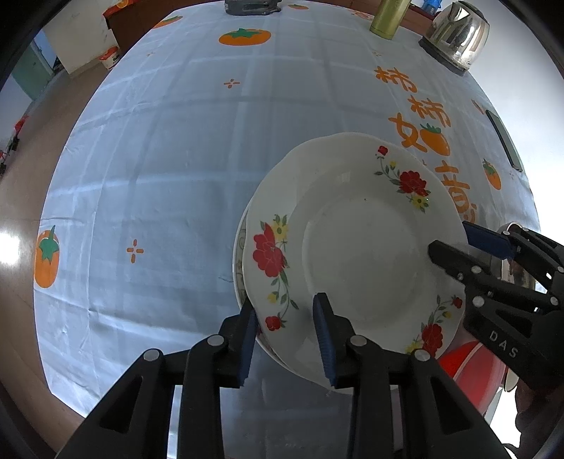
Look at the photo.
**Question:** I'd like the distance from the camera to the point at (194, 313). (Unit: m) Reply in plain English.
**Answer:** Maybe 0.158m.

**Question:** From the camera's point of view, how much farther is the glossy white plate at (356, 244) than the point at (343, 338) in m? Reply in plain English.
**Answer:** 0.070m farther.

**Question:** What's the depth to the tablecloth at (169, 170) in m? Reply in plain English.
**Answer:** The camera is 0.180m from the tablecloth at (169, 170).

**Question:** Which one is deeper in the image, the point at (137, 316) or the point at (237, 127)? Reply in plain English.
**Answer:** It would be the point at (237, 127).

